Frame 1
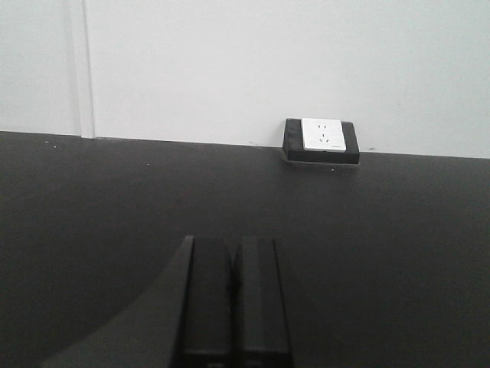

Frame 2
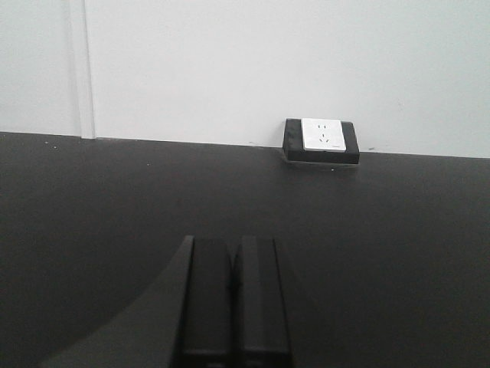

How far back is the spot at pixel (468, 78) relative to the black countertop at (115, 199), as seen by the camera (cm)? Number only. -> 24.9
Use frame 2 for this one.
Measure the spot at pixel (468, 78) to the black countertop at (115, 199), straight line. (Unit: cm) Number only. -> 73.7
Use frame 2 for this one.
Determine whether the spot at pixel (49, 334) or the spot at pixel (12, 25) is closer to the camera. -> spot at pixel (49, 334)
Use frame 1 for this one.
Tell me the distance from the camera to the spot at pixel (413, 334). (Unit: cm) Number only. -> 33.1
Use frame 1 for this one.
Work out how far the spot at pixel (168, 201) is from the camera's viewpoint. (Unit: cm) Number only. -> 54.6
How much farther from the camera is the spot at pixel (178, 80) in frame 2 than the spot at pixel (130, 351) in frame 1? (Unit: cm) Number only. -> 71.7
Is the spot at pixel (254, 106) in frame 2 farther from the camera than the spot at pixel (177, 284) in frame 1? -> yep
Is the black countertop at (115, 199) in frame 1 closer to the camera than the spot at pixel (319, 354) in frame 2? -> nope
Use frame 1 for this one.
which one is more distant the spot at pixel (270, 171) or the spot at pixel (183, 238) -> spot at pixel (270, 171)
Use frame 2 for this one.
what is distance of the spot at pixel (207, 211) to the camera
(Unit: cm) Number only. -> 52.8
